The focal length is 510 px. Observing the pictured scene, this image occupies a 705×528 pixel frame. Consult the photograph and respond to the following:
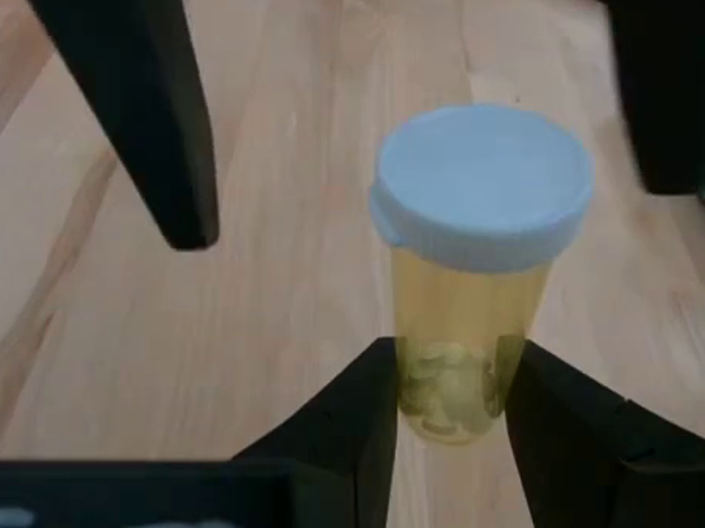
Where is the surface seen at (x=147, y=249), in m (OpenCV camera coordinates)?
(-0.083, -0.006, 0.214)

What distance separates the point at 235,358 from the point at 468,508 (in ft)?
0.34

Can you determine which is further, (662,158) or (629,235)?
(629,235)

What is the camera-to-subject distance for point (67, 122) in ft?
0.79

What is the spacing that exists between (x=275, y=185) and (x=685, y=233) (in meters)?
0.26

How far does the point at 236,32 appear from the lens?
0.31m

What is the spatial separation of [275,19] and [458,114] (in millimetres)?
307

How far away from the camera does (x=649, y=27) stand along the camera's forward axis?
6.5 cm

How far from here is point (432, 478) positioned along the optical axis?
0.611 ft

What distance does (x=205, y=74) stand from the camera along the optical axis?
28.4 centimetres

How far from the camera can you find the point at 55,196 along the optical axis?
21.8 centimetres

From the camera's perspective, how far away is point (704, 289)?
0.29 meters

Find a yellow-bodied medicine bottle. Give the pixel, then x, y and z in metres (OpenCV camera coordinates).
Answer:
(472, 267), at (0.014, 0.000, 0.056)

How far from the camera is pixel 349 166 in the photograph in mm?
271

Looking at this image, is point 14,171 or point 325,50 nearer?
point 14,171

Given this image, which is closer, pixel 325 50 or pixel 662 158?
pixel 662 158

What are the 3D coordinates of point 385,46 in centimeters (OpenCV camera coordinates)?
(2.3, -15.0, 34.9)

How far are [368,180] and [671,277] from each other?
0.624ft
